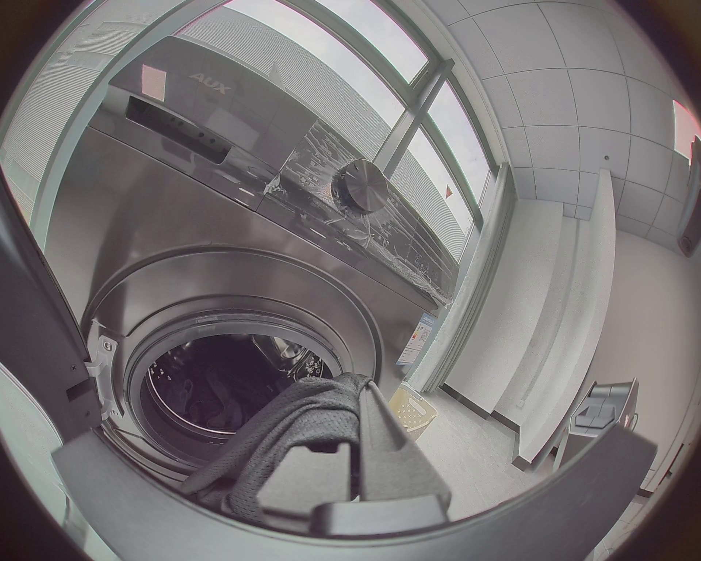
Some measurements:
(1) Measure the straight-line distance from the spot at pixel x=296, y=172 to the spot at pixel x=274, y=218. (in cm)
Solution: Around 4.7 cm.
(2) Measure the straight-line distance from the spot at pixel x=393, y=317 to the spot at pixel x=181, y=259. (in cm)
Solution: Around 27.5 cm.
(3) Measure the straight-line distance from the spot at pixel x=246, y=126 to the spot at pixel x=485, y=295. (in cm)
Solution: Around 254.7 cm.
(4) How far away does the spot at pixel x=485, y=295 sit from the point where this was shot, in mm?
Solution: 1976 mm or so.
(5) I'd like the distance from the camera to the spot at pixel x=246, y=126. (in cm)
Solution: I'd say 12.0 cm.
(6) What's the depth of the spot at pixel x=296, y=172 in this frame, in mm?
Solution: Somewhere near 153 mm.
